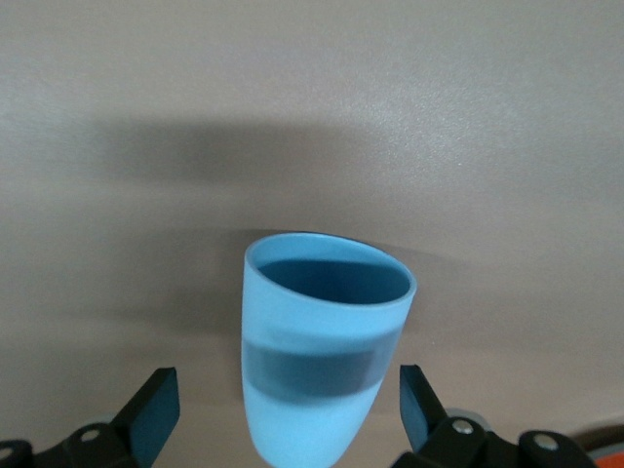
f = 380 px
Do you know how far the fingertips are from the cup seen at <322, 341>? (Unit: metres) 0.029 meters
